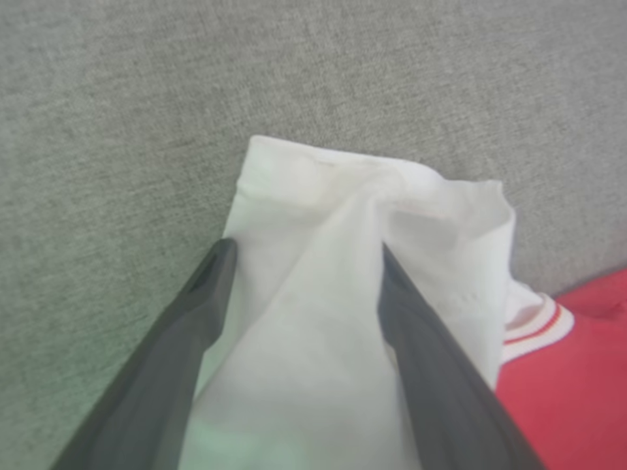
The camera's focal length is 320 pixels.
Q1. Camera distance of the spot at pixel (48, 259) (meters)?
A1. 0.089 m.

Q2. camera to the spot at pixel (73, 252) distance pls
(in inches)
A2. 3.6 in.

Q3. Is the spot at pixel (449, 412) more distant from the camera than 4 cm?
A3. Yes.

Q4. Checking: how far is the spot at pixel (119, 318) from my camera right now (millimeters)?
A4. 95 mm.

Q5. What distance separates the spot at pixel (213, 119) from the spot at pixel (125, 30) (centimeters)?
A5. 3.5 cm.

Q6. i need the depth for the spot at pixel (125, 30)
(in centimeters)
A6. 8.8 cm.

